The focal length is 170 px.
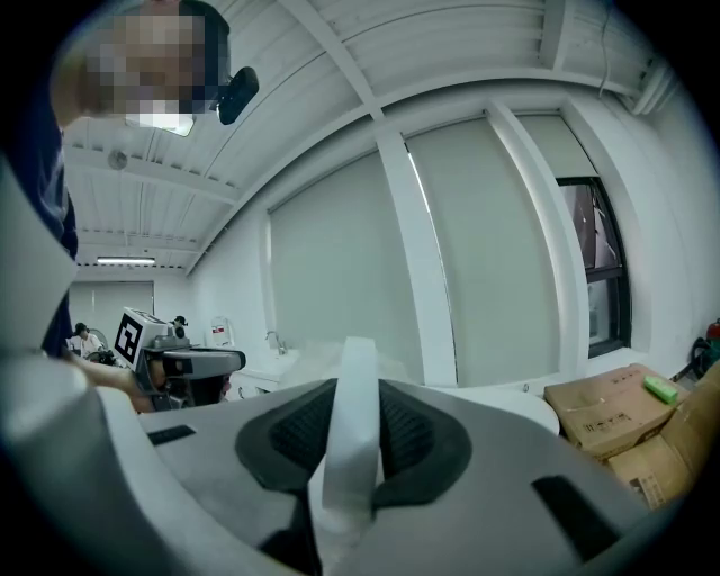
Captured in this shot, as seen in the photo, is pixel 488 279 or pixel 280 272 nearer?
pixel 488 279

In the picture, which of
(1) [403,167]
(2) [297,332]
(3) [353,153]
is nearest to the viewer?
(1) [403,167]

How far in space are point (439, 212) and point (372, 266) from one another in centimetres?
60.2

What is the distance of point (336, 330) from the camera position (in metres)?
1.383

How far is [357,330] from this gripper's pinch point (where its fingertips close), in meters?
1.221

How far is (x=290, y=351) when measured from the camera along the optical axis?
1.470 m

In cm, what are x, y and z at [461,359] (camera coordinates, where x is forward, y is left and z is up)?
(98.1, -66.2, -44.9)

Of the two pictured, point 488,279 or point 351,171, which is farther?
point 351,171

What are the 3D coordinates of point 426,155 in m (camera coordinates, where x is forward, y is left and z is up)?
(1.039, -0.498, 1.029)

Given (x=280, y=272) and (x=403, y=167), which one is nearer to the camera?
(x=403, y=167)

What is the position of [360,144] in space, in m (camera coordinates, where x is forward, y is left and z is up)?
(1.141, 0.006, 1.210)

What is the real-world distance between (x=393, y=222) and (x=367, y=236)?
0.726 ft

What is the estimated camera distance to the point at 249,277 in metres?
1.713

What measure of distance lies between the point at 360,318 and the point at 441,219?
91.7 centimetres

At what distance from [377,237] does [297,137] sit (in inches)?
46.51

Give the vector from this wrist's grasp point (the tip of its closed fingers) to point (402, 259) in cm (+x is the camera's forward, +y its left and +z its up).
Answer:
(103.5, -28.9, 27.4)

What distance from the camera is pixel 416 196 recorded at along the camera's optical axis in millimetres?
991

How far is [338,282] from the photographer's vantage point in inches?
53.85

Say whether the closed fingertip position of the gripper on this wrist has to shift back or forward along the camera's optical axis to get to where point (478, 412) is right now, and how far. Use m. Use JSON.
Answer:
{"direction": "back", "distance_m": 0.048}

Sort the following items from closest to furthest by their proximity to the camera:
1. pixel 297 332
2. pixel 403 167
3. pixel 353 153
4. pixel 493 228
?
pixel 493 228 < pixel 403 167 < pixel 353 153 < pixel 297 332

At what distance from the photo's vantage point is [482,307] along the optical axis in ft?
3.047

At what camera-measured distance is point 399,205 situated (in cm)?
104.5

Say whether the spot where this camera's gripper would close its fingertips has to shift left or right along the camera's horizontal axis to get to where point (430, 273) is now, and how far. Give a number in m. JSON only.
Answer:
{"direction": "right", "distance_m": 0.421}

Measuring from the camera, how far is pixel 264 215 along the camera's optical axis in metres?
1.729

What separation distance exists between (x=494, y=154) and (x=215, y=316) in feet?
12.622

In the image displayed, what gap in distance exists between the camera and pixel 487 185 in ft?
2.844

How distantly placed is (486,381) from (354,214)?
5.099 feet
